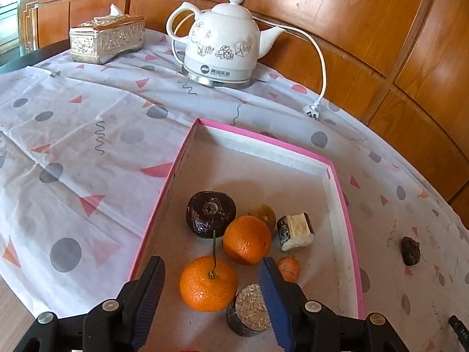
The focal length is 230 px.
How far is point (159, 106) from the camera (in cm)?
31.2
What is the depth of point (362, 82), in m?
0.38
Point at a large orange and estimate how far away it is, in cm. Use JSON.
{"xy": [246, 240], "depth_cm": 16.6}
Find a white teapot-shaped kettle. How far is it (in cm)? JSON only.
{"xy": [225, 44], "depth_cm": 33.7}
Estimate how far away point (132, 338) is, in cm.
6.2
